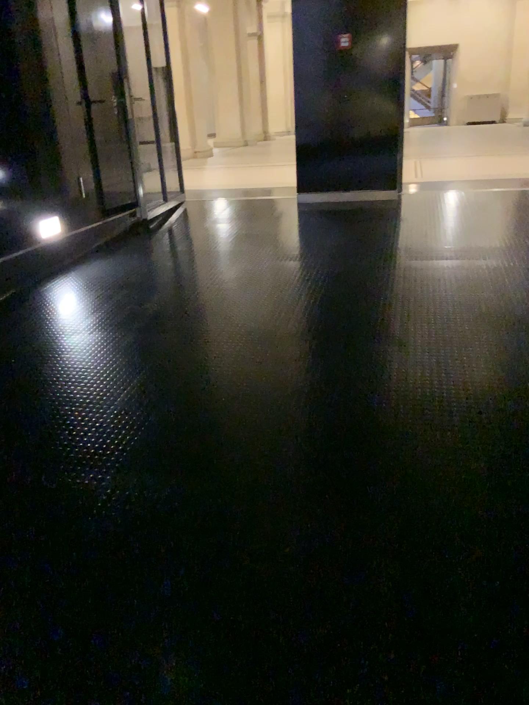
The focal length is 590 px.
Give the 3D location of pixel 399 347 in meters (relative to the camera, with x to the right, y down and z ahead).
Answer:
(0.67, 0.01, 2.87)

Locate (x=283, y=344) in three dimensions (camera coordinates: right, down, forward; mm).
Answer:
(104, -3, 2982)

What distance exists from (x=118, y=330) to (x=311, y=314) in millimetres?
1097

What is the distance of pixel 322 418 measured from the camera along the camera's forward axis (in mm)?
2334

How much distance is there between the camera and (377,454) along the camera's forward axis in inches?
82.4

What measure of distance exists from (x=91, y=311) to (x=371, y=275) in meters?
1.81

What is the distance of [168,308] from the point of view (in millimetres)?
3598

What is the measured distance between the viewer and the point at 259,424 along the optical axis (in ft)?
7.64

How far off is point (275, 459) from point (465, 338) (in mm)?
1340

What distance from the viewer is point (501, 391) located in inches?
96.3

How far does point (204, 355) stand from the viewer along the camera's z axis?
9.64ft

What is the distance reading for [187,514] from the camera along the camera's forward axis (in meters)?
1.88

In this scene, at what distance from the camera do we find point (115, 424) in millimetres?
2406

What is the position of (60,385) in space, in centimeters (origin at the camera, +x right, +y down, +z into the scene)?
(-94, 19, 272)

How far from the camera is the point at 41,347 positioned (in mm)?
3125

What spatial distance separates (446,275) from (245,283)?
1.30 metres
